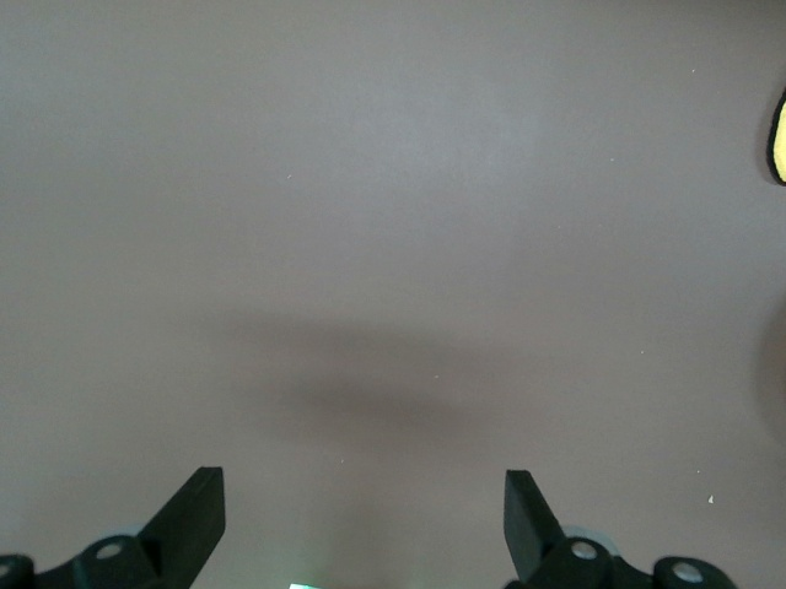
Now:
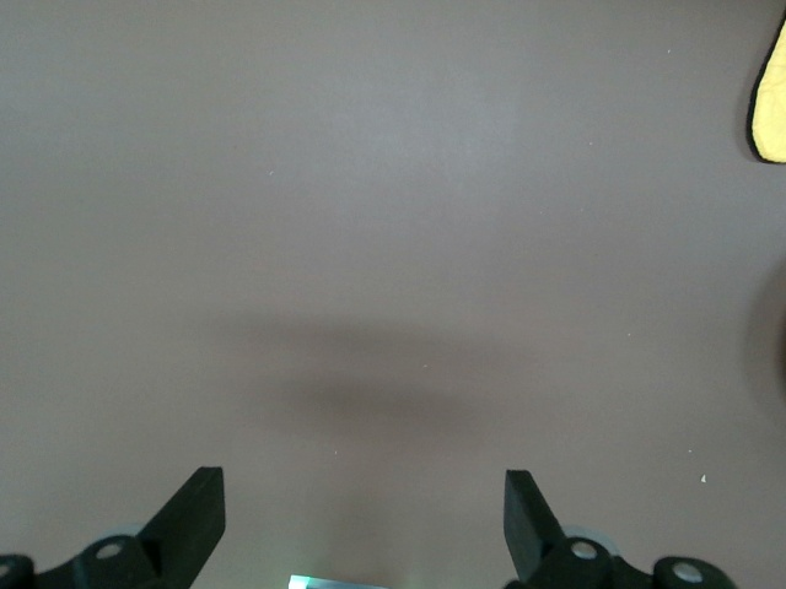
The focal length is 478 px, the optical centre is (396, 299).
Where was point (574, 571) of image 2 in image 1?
on the gripper
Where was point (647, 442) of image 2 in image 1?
[654, 460]
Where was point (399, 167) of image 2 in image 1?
[419, 175]
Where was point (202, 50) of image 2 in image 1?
[224, 49]
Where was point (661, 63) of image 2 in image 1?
[685, 82]
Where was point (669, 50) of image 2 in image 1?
[694, 70]
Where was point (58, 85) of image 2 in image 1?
[77, 77]
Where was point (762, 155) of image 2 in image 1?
[782, 177]
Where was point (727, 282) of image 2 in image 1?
[741, 304]
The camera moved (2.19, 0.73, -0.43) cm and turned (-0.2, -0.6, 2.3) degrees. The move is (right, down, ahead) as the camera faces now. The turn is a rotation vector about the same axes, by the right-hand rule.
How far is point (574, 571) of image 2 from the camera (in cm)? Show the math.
Same point in image 1: it moves with the camera, so can't triangulate
Depth ≈ 9.7 cm
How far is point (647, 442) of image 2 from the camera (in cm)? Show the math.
Same point in image 1: (654, 460)
Lens distortion: small
Without the rotation = (654, 460) rotated by (0.2, 0.6, -2.3) degrees = (666, 448)
Disparity in x = 666 - 647 = 19 px
Pixels from centre = 666 - 396 = 270 px
Depth = (focal length * move right - pixels from centre * move ahead) / disparity = (478 * 2.19 - 270 * (-0.43)) / 19 = (1046.82 - (-116.1)) / 19 = 1162.92 / 19 = 61.2 cm
